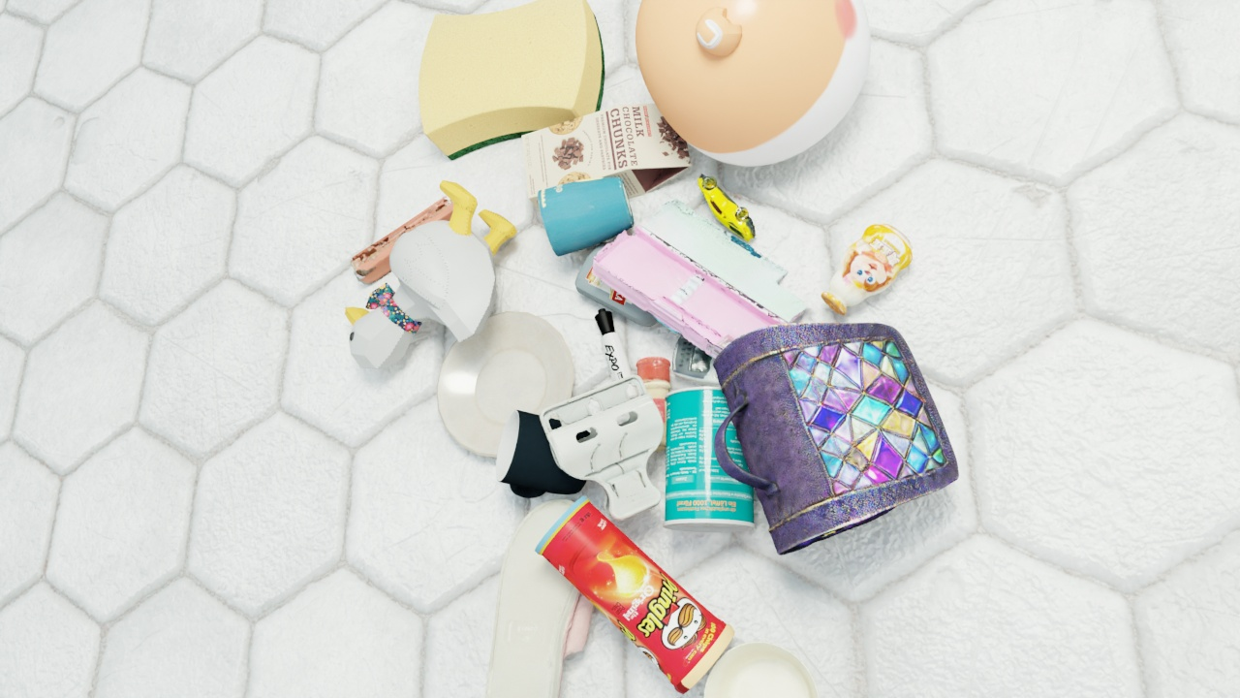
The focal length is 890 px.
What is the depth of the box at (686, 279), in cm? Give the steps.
Edge pixels: (644, 220), (794, 321)
Real span parallel to the image plane ≈ 21.2 cm
Span in the image = √((794 - 644)² + (321 - 220)²) = 181 px
Depth = focal length × real span / span in the image = 890 × 21.2 / 181 = 104.2 cm
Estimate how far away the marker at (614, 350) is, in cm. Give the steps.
Edge pixels: (603, 308), (623, 381)
Real span parallel to the image plane ≈ 9.3 cm
Span in the image = √((623 - 603)² + (381 - 308)²) = 76 px
Depth = focal length × real span / span in the image = 890 × 9.3 / 76 = 108.9 cm
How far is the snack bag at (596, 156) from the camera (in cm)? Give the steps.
Edge pixels: (525, 164), (688, 146)
Real span parallel to the image plane ≈ 21.2 cm
Span in the image = √((688 - 525)² + (164 - 146)²) = 164 px
Depth = focal length × real span / span in the image = 890 × 21.2 / 164 = 115.0 cm
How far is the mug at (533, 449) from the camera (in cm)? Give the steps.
Edge pixels: (499, 481), (585, 481)
Real span parallel to the image plane ≈ 10.1 cm
Span in the image = 585 - 499 = 86 px
Depth = focal length × real span / span in the image = 890 × 10.1 / 86 = 104.5 cm
